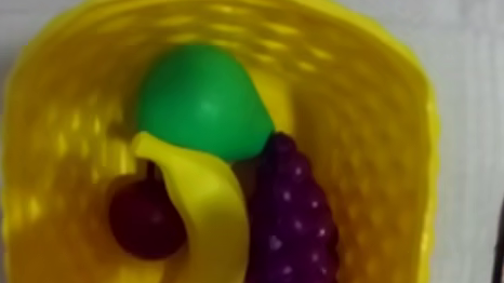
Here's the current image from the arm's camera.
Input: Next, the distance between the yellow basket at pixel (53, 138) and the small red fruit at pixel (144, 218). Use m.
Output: 0.070 metres.
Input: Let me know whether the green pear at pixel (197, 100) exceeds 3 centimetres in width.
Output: Yes.
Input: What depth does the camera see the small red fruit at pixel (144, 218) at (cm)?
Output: 23.4 centimetres.
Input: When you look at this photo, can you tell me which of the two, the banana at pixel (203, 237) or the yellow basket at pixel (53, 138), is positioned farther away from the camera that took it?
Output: The banana.
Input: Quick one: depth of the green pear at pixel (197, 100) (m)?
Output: 0.211 metres.
